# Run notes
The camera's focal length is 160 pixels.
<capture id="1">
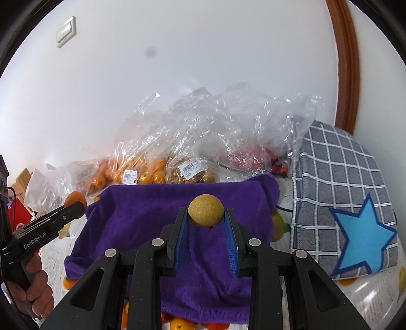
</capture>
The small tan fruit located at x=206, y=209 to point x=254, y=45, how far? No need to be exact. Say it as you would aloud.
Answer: Three hundred eighty-eight millimetres
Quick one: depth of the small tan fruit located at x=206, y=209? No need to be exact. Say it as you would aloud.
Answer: One hundred eleven millimetres
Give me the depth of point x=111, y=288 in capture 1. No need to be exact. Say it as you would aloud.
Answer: Forty-two millimetres
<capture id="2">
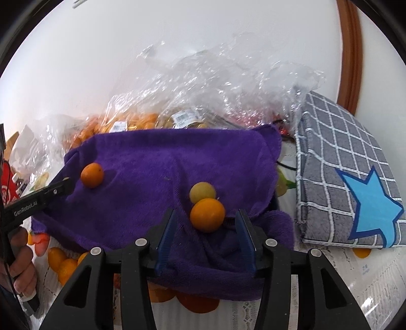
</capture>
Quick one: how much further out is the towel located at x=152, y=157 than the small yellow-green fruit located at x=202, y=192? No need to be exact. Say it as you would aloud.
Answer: Eighty-five millimetres
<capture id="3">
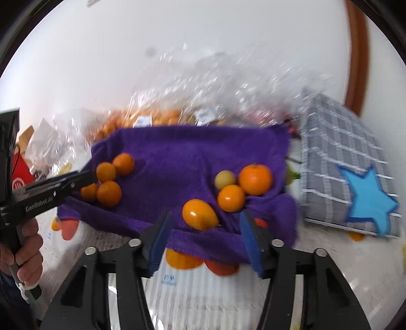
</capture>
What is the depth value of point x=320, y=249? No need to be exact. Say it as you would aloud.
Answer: Sixty-three millimetres
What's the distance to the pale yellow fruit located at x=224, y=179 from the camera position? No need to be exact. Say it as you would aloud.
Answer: One hundred ninety-eight millimetres
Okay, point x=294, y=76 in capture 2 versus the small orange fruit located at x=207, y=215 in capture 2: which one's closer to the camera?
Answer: The small orange fruit located at x=207, y=215 in capture 2
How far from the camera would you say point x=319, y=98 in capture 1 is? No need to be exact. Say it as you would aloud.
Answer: Two hundred fifty-six millimetres
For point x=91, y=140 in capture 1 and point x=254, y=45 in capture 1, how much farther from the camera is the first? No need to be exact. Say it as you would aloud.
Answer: One hundred thirty-seven millimetres
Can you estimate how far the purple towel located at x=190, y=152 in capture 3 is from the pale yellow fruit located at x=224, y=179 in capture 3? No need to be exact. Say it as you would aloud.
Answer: One hundred two millimetres
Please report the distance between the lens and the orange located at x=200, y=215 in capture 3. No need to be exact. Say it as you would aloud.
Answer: One hundred sixty millimetres
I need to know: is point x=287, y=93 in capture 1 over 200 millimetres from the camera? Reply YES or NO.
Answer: YES
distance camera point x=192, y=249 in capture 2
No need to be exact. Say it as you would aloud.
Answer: One hundred twenty-five millimetres
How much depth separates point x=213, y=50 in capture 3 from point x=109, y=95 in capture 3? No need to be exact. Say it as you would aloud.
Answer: Eighty-two millimetres
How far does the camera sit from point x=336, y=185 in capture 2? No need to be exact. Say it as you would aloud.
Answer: One hundred fifty-four millimetres
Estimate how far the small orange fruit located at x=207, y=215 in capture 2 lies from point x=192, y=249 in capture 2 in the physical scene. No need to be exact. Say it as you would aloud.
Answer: Thirty-four millimetres
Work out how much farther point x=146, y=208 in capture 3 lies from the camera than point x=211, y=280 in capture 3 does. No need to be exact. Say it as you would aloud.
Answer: Sixty-four millimetres
